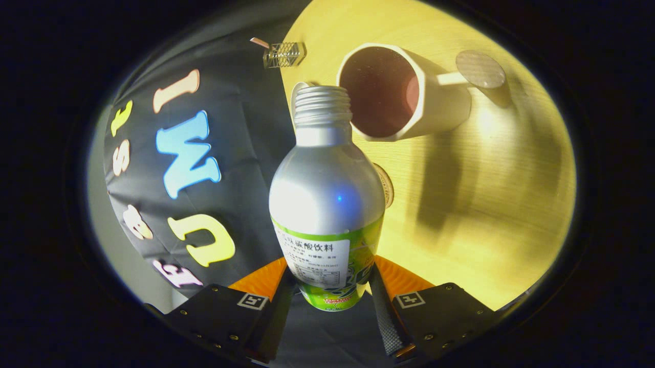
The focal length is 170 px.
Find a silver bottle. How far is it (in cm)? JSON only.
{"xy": [326, 198], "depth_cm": 6.9}
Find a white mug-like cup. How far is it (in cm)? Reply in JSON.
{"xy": [403, 106], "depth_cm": 15.6}
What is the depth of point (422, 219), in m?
0.23
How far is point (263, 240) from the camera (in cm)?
67.8
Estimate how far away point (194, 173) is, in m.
0.51
